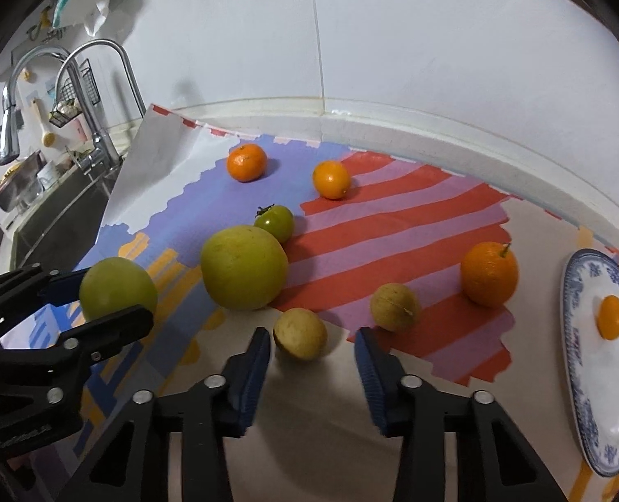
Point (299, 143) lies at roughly 0.27m from the camera.
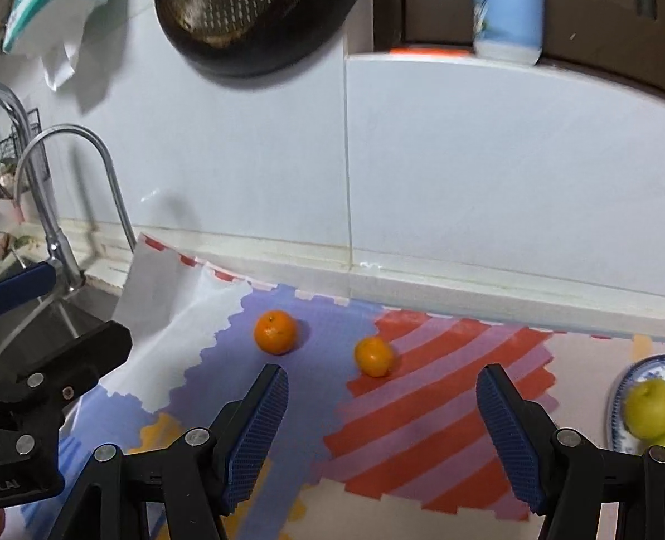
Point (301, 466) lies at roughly 0.22m from the camera.
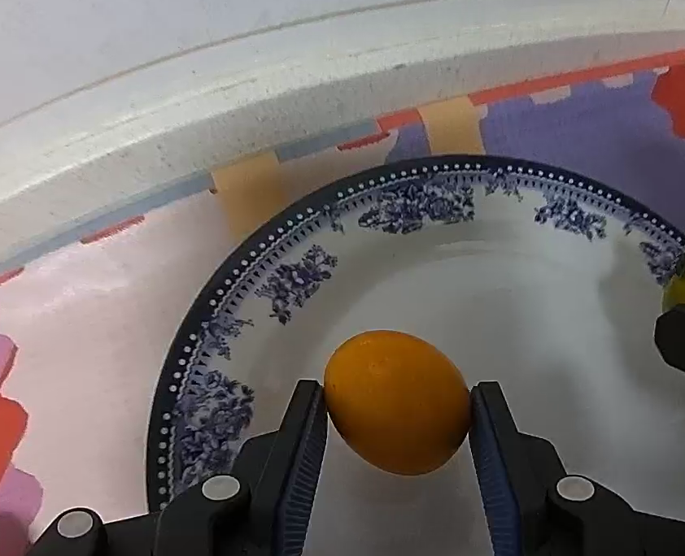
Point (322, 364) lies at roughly 0.15m from the camera.
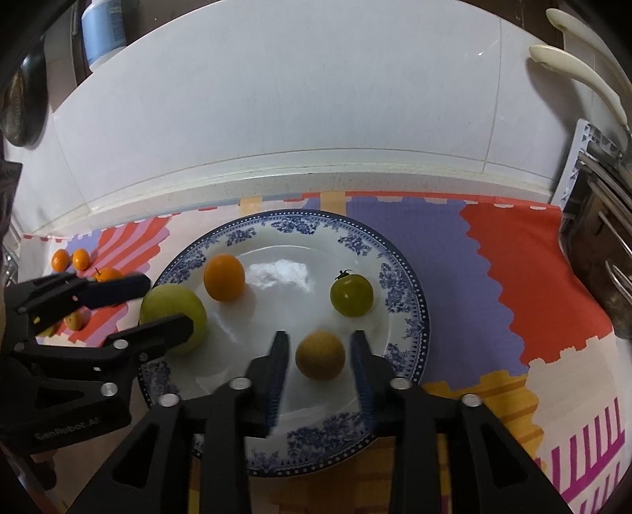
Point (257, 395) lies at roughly 0.07m from the camera.
